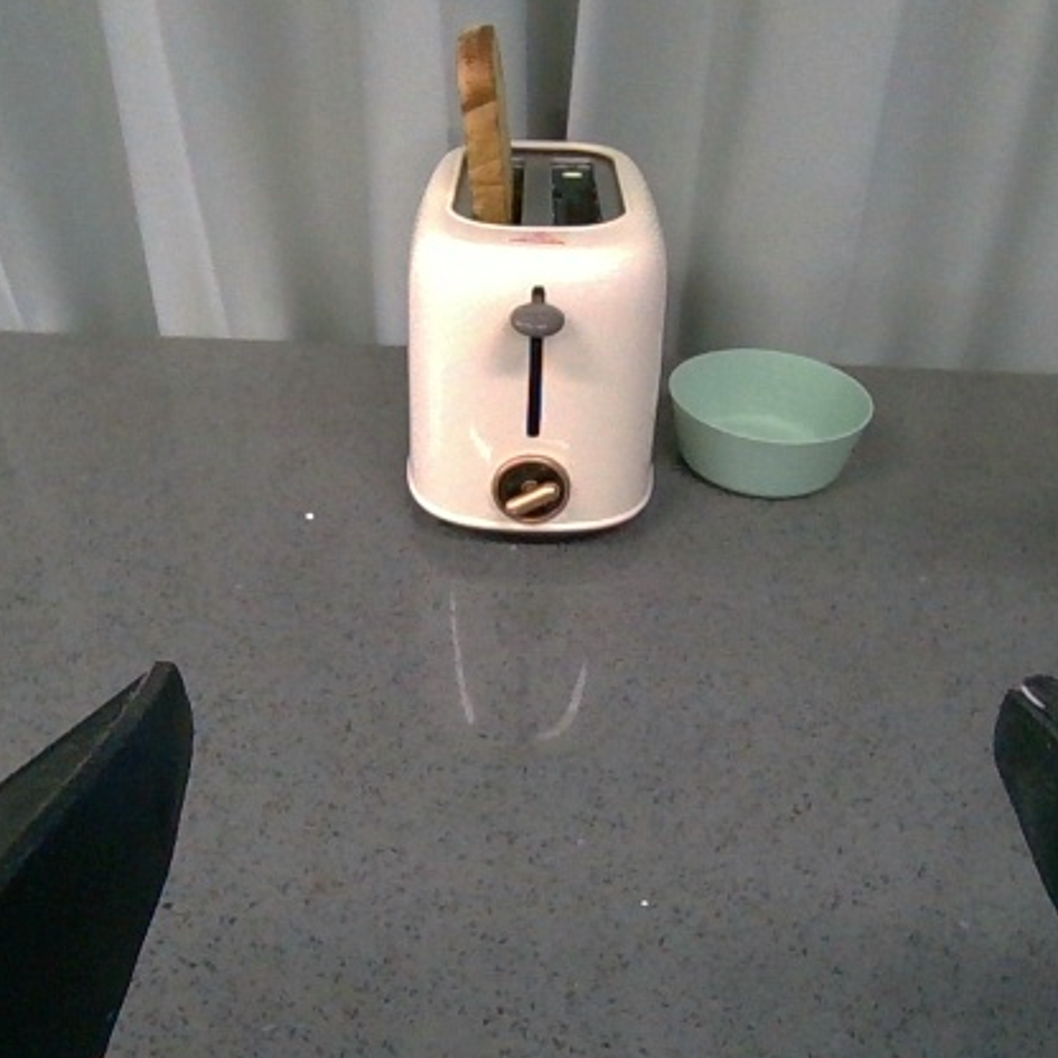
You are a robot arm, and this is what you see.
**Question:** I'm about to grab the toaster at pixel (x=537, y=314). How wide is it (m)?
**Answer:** 0.125

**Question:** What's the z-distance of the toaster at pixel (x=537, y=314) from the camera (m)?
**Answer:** 0.453

